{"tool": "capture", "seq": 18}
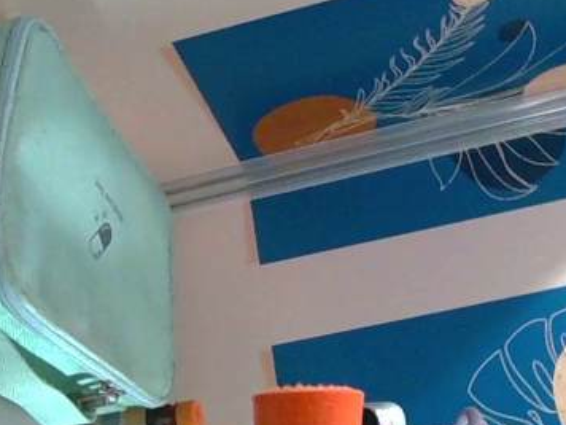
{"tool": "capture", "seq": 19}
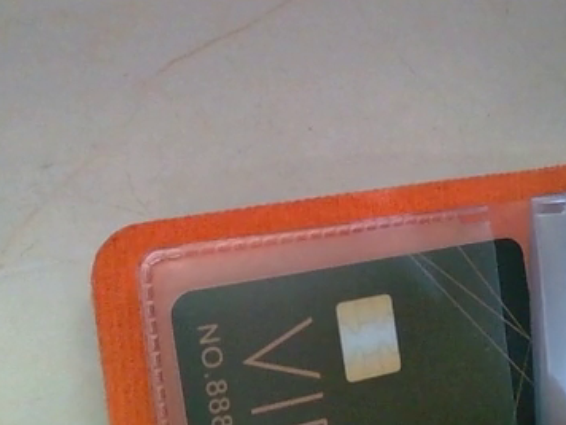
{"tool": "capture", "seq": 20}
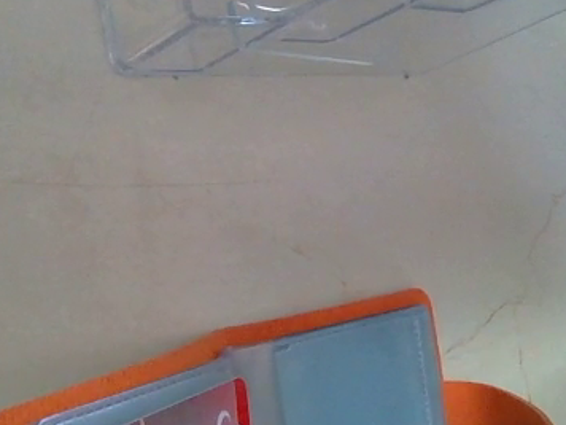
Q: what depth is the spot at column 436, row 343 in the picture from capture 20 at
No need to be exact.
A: About 0.18 metres from the camera.
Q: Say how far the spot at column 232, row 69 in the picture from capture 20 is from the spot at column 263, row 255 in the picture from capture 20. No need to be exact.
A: Straight line: 0.05 metres.
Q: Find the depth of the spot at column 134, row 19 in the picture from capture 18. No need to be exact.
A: 0.60 metres from the camera.
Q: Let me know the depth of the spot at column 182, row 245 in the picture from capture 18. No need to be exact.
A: Its depth is about 0.87 metres.
